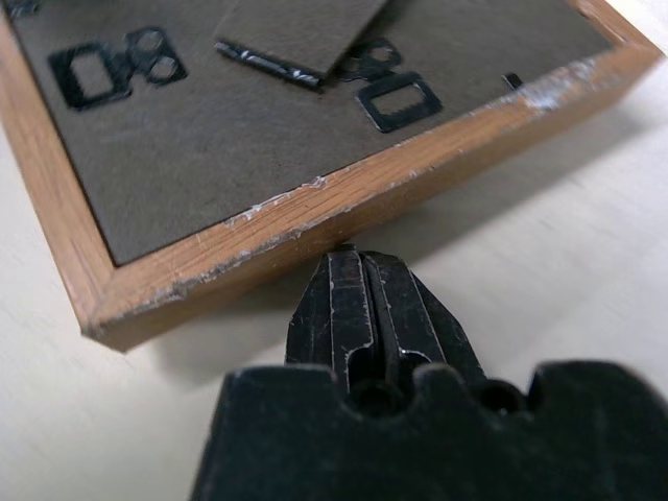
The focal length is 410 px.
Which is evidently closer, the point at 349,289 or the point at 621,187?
the point at 349,289

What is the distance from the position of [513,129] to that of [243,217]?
0.243 ft

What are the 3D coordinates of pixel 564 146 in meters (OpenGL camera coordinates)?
(0.080, 0.035, -0.139)

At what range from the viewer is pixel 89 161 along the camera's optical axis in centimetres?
9.6

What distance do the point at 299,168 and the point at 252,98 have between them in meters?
0.03

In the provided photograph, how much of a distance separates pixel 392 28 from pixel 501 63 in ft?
0.11

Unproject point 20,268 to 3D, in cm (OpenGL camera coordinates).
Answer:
(-8.3, -0.5, -10.9)

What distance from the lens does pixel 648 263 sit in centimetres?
12.2

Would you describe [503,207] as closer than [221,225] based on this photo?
No

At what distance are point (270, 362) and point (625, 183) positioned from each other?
12.7 cm

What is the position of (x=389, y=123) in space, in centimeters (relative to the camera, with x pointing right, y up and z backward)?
(1.5, 3.2, -10.6)

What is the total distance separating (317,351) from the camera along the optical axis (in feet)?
0.22

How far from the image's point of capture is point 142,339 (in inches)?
3.81

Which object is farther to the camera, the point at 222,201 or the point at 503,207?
the point at 503,207

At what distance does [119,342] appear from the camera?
0.299 ft

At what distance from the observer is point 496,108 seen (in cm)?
11.1

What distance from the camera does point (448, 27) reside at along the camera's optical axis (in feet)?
0.41

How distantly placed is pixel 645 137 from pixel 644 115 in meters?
0.01

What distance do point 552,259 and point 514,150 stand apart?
0.114 feet

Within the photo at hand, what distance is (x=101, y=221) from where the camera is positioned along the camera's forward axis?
0.09m

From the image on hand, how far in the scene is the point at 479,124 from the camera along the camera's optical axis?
10.8cm
